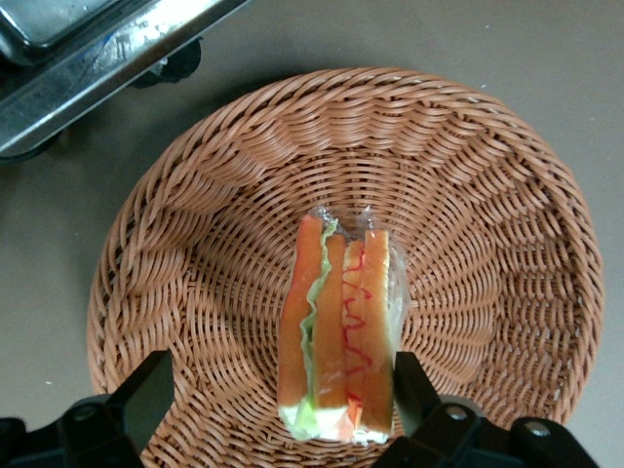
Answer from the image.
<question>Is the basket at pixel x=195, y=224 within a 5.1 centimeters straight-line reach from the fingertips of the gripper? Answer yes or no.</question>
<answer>no</answer>
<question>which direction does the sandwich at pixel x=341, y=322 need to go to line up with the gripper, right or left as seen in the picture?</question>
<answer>left</answer>
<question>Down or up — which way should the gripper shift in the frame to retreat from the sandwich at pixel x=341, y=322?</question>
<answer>down</answer>
